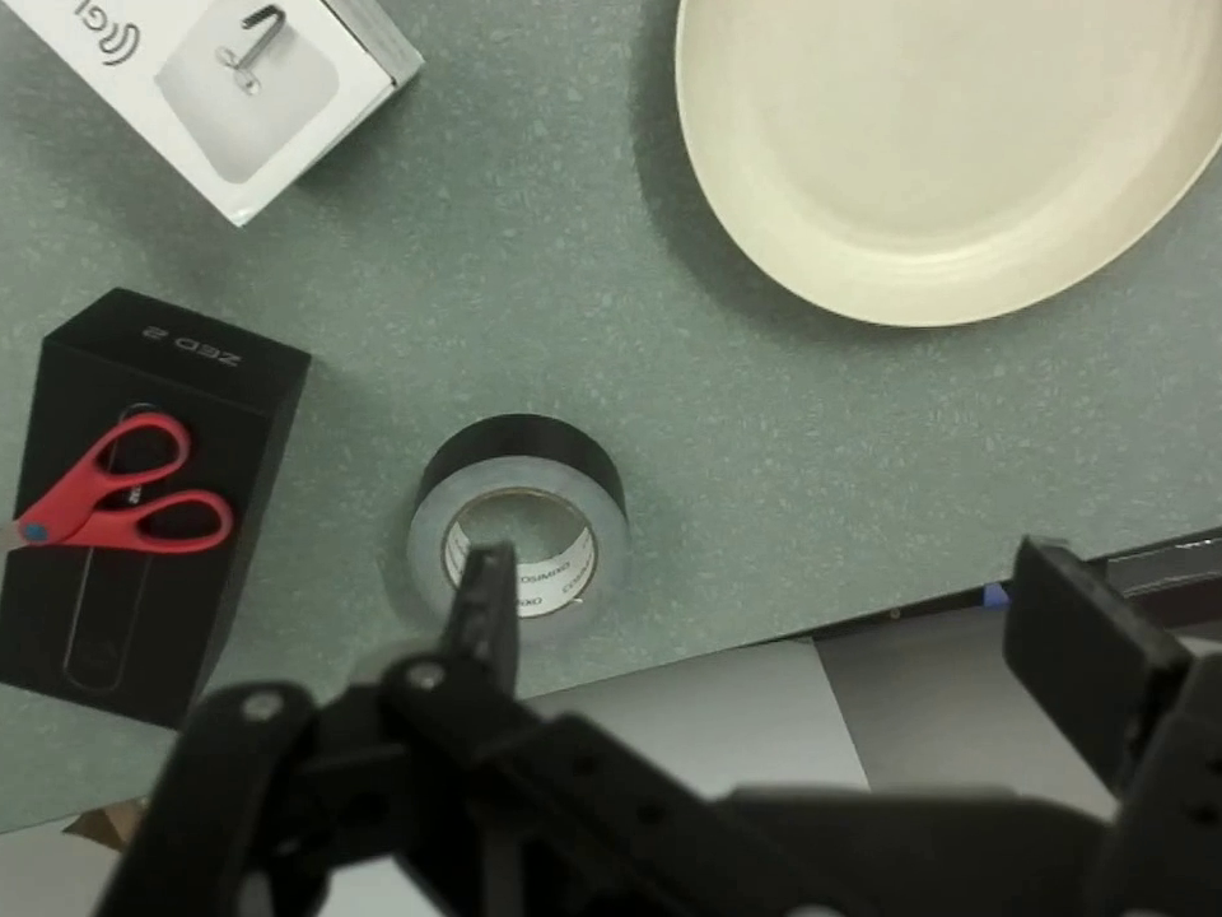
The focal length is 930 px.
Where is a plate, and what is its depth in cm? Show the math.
Position in the image: (955, 280)
Opposite edges: (690, 163), (1209, 163)
Span in the image = 1209 - 690 = 519 px
True span ≈ 23.6 cm
Depth = focal length × true span / span in the image = 930 × 23.6 / 519 = 42.3 cm
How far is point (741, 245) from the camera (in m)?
0.432
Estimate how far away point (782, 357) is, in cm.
49.3
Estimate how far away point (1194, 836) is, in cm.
8.1
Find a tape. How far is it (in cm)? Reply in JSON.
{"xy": [523, 438], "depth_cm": 47.8}
